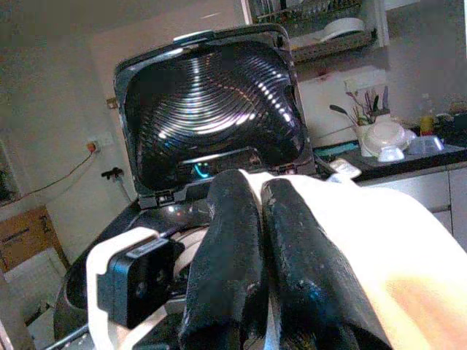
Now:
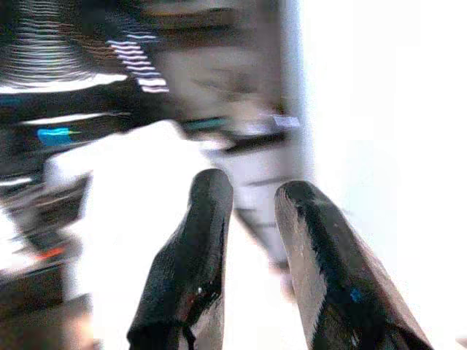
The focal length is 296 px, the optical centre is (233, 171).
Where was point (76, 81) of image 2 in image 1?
[221, 124]
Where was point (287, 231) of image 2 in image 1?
on the gripper
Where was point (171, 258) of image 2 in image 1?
on the gripper
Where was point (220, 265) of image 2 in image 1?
on the gripper
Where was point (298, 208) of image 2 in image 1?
on the gripper
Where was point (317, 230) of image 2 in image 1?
on the gripper
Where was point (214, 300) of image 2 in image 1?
on the gripper
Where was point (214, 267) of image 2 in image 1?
on the gripper
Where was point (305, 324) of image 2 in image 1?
on the gripper
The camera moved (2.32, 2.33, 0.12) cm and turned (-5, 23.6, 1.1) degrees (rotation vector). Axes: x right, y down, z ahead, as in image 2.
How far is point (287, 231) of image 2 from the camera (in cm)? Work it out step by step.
Match in image 1: it moves with the camera, so can't triangulate
Depth ≈ 8.8 cm
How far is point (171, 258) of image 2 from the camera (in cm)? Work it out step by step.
Match in image 1: it moves with the camera, so can't triangulate
Depth ≈ 6.2 cm
